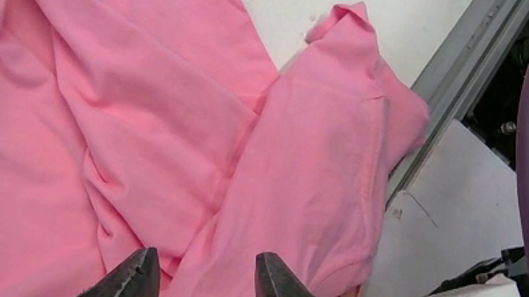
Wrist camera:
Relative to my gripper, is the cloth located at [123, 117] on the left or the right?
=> left
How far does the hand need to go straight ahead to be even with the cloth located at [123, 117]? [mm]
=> 210 millimeters
